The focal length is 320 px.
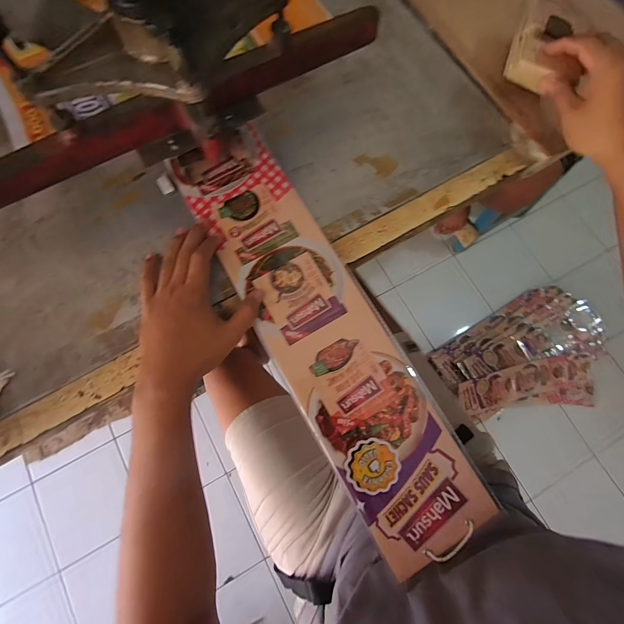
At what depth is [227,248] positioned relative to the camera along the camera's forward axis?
1.261ft

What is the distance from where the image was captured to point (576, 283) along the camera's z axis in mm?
1292

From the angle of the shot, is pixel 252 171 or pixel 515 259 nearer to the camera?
pixel 252 171

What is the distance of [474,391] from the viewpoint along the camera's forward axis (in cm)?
108.4

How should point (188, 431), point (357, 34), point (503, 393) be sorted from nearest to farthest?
point (188, 431) → point (357, 34) → point (503, 393)

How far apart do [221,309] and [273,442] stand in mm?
289

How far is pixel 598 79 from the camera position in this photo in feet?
1.167

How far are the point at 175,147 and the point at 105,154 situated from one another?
0.074m

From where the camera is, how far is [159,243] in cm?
38.6

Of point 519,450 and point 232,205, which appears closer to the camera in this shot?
point 232,205

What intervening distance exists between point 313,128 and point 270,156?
0.239 ft

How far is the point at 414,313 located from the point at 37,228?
3.930 ft

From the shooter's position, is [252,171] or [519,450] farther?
[519,450]

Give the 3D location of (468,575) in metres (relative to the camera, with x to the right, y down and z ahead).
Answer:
(0.140, 0.236, 0.287)

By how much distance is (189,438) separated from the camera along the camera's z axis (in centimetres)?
33.5

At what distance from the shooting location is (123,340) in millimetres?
357

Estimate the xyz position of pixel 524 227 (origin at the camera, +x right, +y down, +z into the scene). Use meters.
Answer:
(0.920, -0.366, 1.386)

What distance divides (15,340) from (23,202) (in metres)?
0.174

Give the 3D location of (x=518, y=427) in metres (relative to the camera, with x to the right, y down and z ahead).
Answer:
(0.783, 0.439, 1.216)

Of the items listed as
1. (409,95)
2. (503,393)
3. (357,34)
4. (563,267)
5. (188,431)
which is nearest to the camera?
(188,431)

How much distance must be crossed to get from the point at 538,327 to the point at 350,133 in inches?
46.33

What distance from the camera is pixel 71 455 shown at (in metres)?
1.184

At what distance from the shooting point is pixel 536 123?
0.443 metres
